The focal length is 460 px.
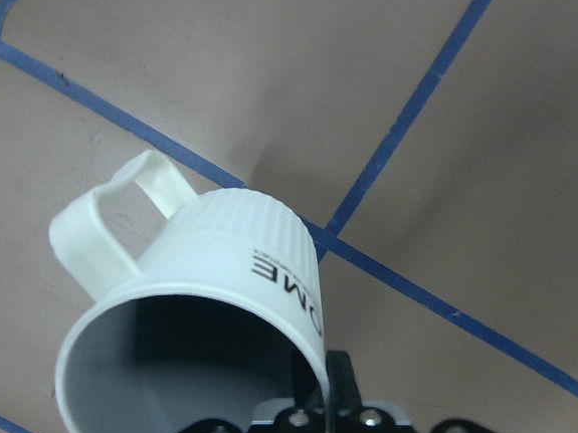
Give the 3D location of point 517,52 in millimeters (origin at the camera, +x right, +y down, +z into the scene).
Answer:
(132, -95, 269)

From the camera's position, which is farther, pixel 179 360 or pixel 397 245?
pixel 397 245

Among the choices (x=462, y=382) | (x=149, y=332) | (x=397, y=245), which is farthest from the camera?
(x=462, y=382)

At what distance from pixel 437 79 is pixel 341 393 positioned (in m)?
0.207

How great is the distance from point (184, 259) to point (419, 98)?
0.191 m

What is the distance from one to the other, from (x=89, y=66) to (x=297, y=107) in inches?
4.98

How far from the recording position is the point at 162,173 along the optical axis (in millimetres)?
208

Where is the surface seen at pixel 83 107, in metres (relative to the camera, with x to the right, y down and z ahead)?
(-0.125, -0.066, 0.282)

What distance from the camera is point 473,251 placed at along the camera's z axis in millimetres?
296

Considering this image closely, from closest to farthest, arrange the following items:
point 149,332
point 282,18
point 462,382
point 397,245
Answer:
point 149,332, point 282,18, point 397,245, point 462,382

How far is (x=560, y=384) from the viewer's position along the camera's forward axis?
0.315 metres

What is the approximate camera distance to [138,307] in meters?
0.187

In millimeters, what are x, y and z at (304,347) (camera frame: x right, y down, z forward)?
(4, 37, 132)

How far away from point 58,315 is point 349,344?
0.197 meters

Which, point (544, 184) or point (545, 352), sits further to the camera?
point (545, 352)

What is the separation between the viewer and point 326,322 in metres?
0.309

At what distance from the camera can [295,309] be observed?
5.49 inches

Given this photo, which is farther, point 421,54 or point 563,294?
point 563,294

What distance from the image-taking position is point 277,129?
0.282 meters

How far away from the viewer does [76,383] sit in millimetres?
148

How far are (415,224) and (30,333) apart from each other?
0.880 ft

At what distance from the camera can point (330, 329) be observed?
311 millimetres

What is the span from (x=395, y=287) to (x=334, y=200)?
71mm
